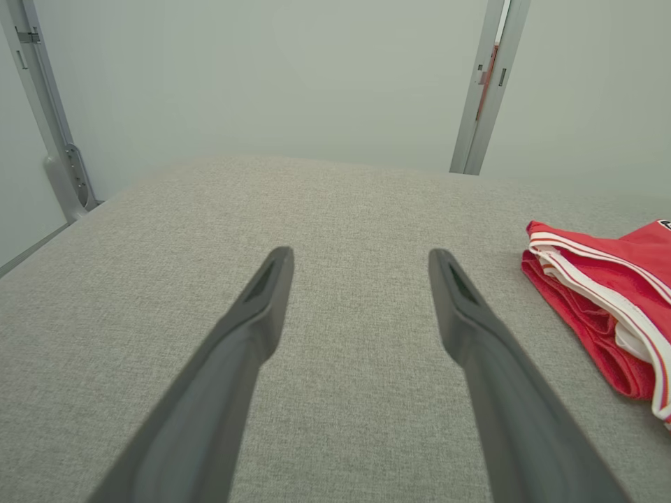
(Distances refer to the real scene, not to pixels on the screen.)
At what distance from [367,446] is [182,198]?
33.3cm

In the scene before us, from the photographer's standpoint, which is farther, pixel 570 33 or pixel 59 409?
pixel 570 33

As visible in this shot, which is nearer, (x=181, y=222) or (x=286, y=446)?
(x=286, y=446)

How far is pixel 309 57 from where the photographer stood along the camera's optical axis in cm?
72.1

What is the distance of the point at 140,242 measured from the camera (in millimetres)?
323

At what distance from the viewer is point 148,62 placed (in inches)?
30.15

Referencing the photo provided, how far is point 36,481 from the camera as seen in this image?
175mm

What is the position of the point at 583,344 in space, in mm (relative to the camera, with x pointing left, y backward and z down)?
(-182, -239, 68)

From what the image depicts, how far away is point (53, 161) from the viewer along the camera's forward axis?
0.802 m

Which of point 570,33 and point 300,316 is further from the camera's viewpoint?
point 570,33

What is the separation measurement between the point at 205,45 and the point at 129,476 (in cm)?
87.4

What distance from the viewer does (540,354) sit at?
0.234 metres

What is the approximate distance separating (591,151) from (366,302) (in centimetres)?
80.4

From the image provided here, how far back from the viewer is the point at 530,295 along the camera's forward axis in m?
0.275

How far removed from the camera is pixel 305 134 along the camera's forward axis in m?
0.817

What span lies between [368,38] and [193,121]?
459mm

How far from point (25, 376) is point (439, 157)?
80.4 cm

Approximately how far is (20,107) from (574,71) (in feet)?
3.879

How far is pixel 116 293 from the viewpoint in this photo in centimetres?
27.0

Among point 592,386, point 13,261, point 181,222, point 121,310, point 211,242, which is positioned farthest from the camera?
point 13,261

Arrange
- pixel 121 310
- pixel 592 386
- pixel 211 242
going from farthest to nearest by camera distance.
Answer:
pixel 211 242 > pixel 121 310 > pixel 592 386

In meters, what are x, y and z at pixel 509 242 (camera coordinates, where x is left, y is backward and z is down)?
(-0.176, -0.334, -0.009)

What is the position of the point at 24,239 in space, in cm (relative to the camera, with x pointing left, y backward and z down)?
(69.6, -76.2, -2.6)
